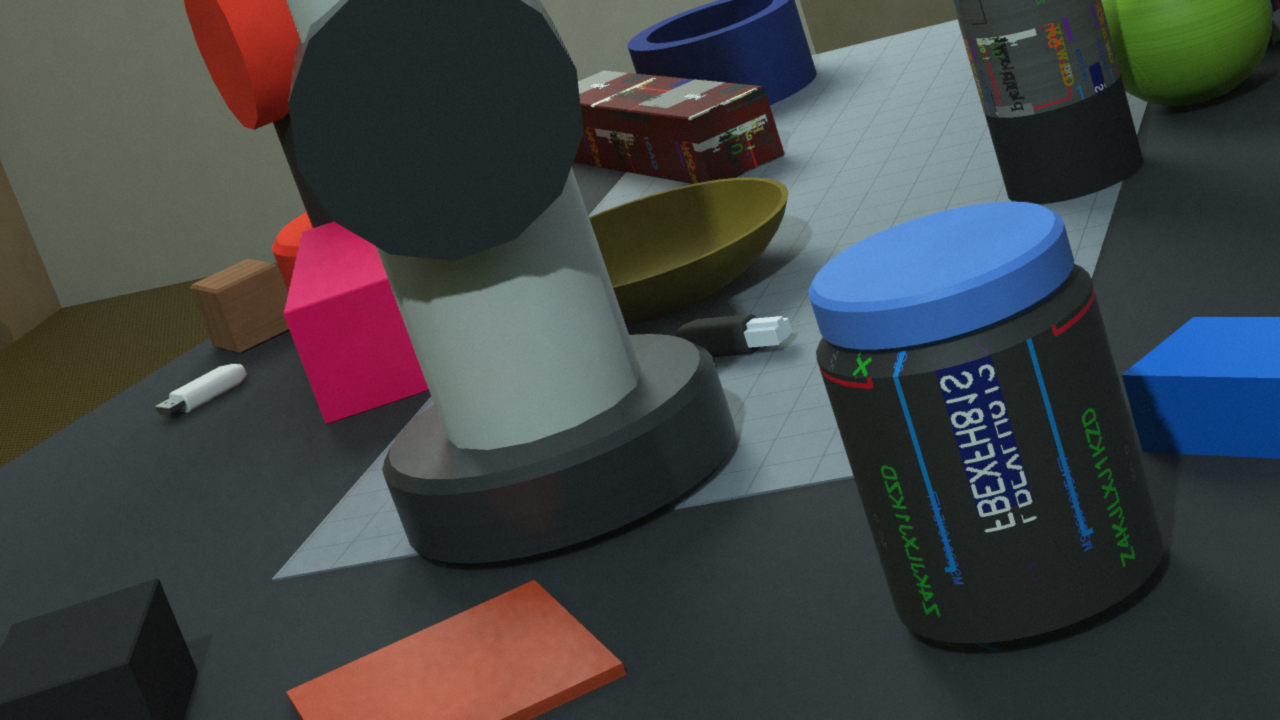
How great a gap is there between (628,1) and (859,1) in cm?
278.6

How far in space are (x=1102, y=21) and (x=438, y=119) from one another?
349mm

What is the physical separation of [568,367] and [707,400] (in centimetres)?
5.2

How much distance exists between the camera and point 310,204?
127.3 centimetres

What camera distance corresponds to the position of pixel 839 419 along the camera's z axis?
2.240 ft

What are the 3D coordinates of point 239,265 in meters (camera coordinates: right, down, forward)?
(-0.205, -0.048, 1.258)

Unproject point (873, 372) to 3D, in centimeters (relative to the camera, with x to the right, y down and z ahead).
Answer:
(6.3, 0.3, 65.8)

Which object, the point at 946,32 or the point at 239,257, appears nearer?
the point at 946,32

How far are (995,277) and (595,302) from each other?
244mm

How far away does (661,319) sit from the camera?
106.4cm

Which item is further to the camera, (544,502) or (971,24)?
(971,24)

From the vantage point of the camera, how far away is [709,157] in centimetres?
123.8

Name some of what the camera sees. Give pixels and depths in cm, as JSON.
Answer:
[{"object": "tile", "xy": [470, 667], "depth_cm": 77.6}, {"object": "block", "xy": [242, 305], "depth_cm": 123.1}]

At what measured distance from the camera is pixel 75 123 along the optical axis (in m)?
4.999

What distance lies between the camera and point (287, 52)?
3.994 ft

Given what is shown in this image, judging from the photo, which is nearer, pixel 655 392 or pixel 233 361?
pixel 655 392

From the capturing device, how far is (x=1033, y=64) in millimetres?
1020

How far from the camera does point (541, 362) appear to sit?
851mm
